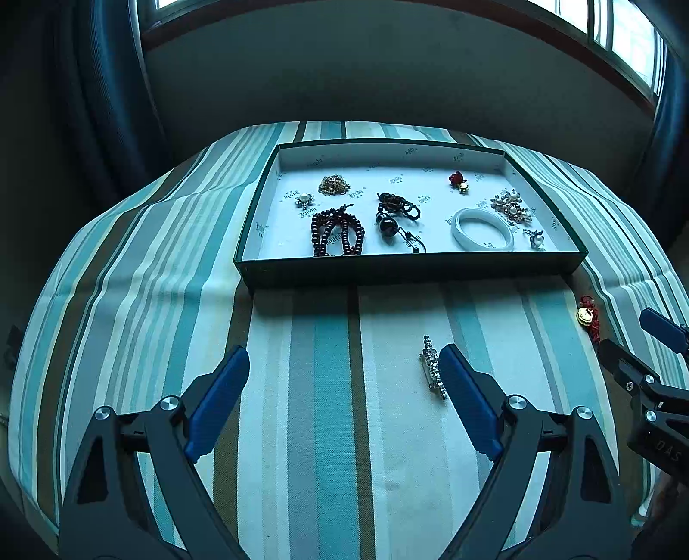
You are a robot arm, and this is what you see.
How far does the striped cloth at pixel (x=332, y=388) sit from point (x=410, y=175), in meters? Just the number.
0.270
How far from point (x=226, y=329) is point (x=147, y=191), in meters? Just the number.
0.416
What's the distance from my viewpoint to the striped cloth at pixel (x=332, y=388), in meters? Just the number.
0.161
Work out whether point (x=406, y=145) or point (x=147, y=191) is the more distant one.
point (x=147, y=191)
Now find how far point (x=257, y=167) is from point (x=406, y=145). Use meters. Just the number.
0.228
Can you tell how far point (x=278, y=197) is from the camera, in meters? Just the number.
0.288
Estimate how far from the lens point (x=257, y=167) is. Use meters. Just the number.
0.374
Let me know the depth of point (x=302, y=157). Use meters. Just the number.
0.322
